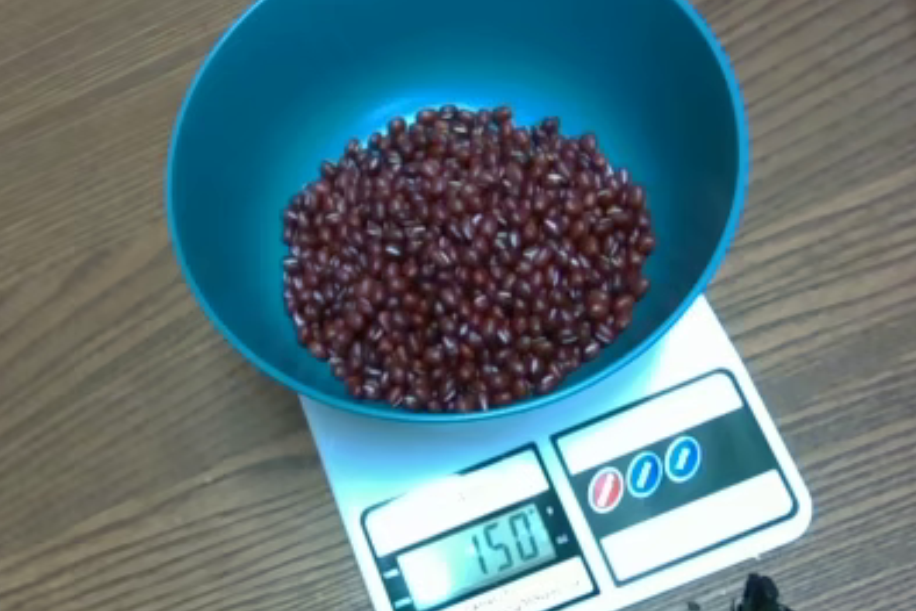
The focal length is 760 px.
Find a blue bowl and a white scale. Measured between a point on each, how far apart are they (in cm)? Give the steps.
Blue bowl: at (549, 31), depth ≈ 26.3 cm
White scale: at (535, 516), depth ≈ 26.4 cm
Offset in the image plane ≈ 17.0 cm
Depth offset = 26.4 - 26.3 = 0.1 cm
Distance = sqrt(offset in the image plane^2 + depth offset^2) = sqrt(17.0^2 + 0.1^2) = 17.0 cm
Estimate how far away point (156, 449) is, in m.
0.313
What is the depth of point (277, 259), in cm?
27.8
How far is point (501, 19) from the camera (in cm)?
26.7
